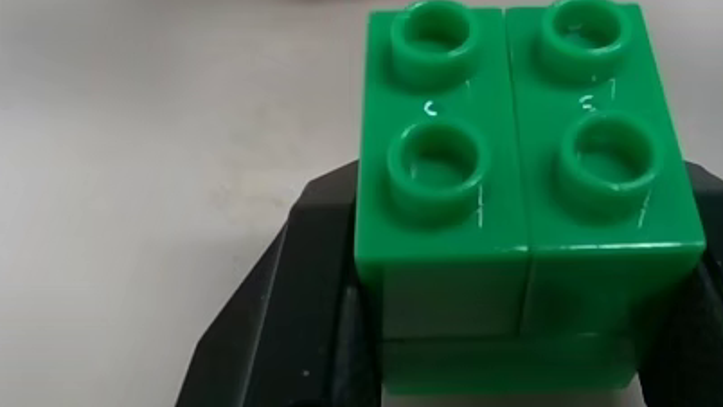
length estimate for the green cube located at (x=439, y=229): 3.8cm.
